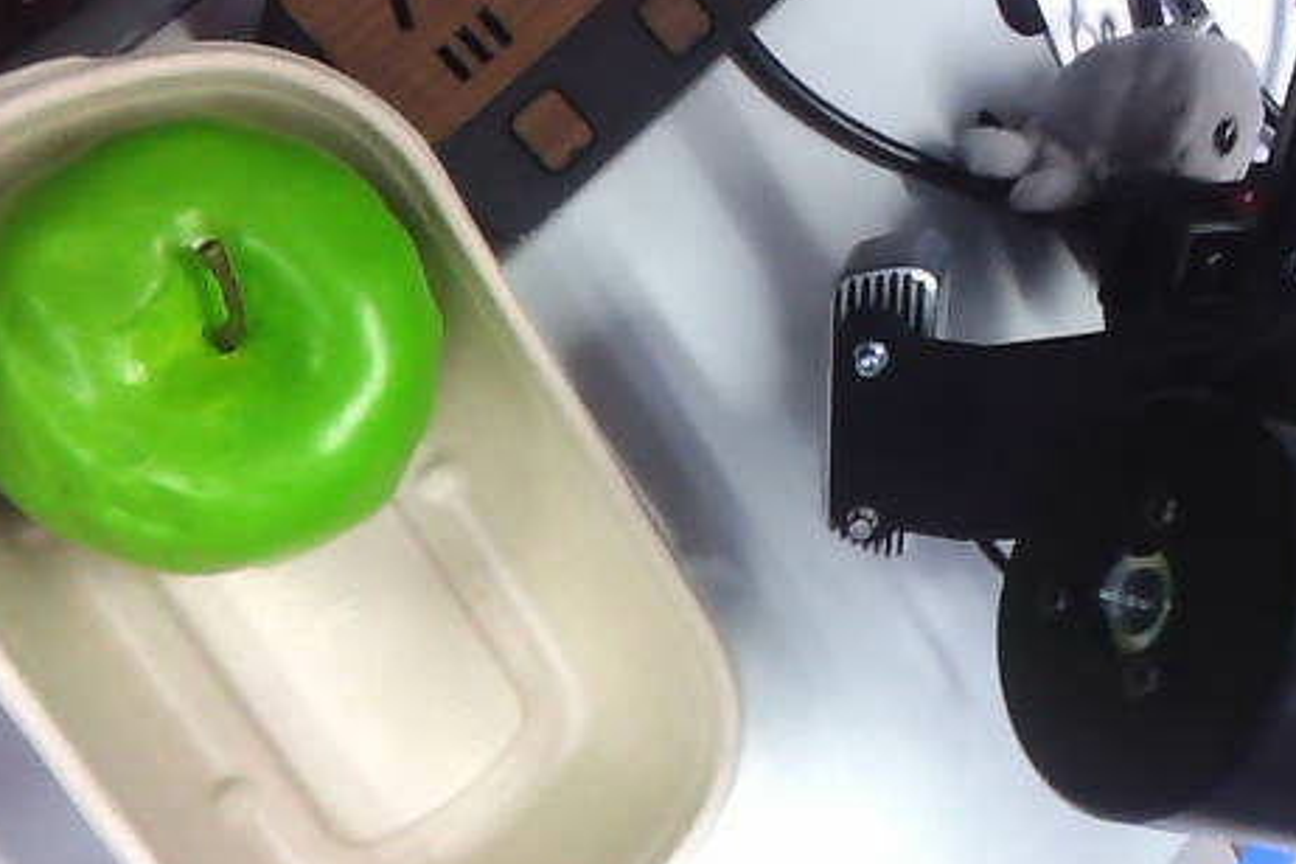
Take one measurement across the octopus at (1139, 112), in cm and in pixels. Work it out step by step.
Real size ≈ 7.9 cm
Opposite edges: (961, 145), (1259, 91)
Size in pixels = √((1259 - 961)² + (145 - 91)²) = 303 px
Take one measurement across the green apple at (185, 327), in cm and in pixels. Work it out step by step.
Real size ≈ 7.3 cm
Opposite edges: (122, 137), (263, 561)
Size in pixels = √((263 - 122)² + (561 - 137)²) = 447 px
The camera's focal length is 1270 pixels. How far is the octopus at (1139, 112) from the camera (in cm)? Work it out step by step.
Distance = focal length · real size / size in pixels = 1270 · 7.9 / 303 = 33.1 cm
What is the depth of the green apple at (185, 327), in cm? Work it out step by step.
Distance = focal length · real size / size in pixels = 1270 · 7.3 / 447 = 20.7 cm
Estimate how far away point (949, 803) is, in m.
0.36
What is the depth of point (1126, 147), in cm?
33.3
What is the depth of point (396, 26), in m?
0.27
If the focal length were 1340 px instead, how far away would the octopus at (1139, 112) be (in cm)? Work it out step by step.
Distance = focal length · real size / size in pixels = 1340 · 7.9 / 303 = 34.9 cm
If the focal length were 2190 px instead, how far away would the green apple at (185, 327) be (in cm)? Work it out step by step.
Distance = focal length · real size / size in pixels = 2190 · 7.3 / 447 = 35.8 cm
